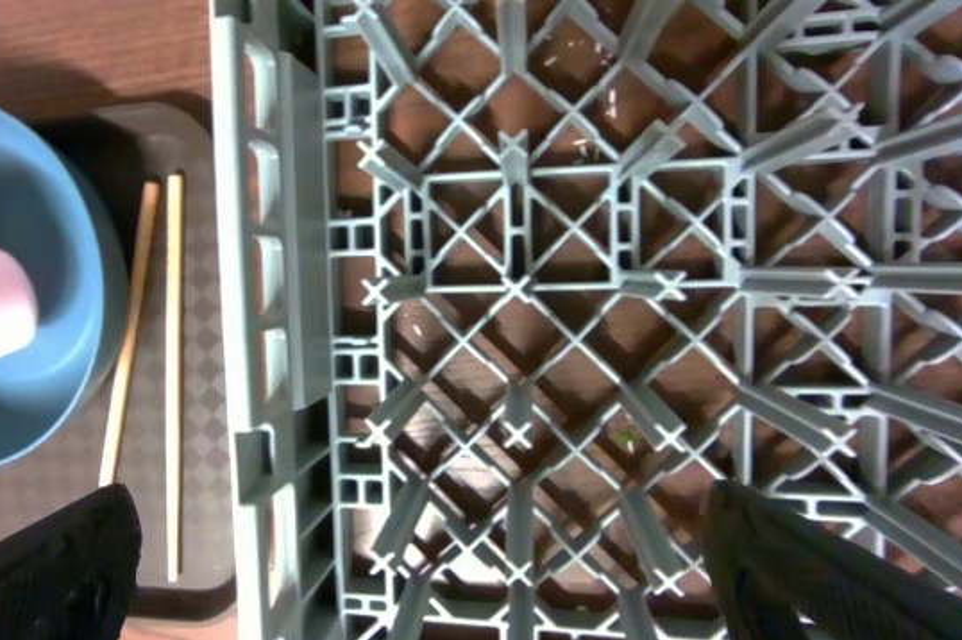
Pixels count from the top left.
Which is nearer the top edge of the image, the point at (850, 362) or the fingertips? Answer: the point at (850, 362)
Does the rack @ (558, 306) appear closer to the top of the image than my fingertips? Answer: yes
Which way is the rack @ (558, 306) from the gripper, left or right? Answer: right
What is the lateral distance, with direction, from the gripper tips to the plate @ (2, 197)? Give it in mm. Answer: 248 mm left
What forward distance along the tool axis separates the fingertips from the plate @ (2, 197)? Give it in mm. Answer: 276 mm
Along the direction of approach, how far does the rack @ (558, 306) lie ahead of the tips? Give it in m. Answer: 0.195 m
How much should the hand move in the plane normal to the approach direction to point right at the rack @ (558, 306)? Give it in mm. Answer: 74 mm right, then 44 mm down
